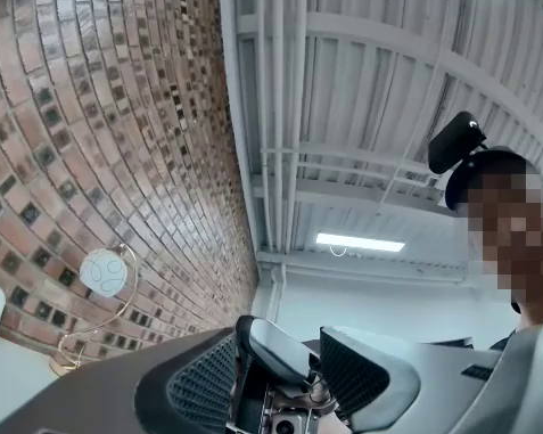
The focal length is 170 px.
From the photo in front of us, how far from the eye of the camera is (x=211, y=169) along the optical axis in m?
1.136

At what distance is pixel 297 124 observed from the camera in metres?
1.416

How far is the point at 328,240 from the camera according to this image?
2223 mm

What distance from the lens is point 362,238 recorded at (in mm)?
2142

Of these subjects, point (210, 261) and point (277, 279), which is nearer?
point (210, 261)

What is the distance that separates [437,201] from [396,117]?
4.550 feet

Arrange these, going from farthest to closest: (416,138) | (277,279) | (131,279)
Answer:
(277,279) > (416,138) > (131,279)

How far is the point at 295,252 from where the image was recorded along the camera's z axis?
3153 millimetres

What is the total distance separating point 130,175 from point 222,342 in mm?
714

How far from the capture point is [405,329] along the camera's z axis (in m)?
2.407

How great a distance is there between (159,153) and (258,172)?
1.754 meters

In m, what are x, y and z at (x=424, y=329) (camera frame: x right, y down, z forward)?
(3.193, 2.257, 2.329)

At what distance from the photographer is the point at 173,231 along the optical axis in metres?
0.820

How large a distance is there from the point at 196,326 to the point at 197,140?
1.231 metres

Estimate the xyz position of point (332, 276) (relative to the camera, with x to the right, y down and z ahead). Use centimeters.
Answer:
(116.4, 110.7, 298.6)

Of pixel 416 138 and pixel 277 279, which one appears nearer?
pixel 416 138

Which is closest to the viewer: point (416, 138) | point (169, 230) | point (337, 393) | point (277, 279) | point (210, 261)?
point (337, 393)

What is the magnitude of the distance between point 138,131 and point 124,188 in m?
0.220

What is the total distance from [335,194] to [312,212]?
0.628 metres

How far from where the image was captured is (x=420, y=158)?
64.70 inches

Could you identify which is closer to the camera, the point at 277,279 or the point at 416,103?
the point at 416,103

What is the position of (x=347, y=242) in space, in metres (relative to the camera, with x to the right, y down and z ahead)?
(1.046, 0.328, 2.201)

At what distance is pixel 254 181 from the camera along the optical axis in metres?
2.289
